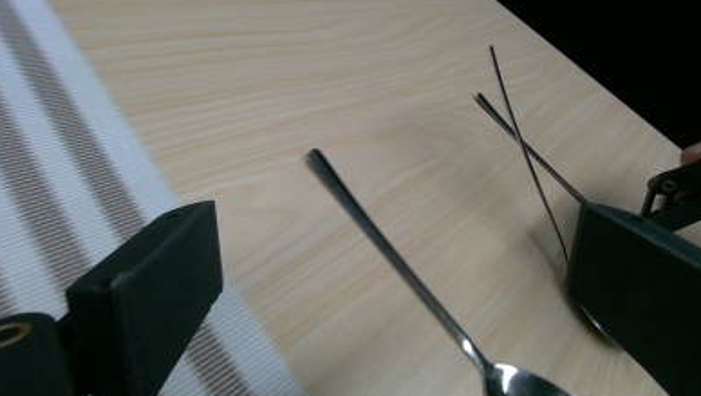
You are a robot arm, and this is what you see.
Between point 22,237 and the spoon at 401,268, which is at greater depth? Format: JSON
=> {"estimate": "spoon at 401,268"}
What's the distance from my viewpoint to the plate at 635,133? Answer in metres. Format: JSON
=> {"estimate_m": null}
Which one is closer up, point 607,219 or point 356,169? Format: JSON
=> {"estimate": "point 607,219"}
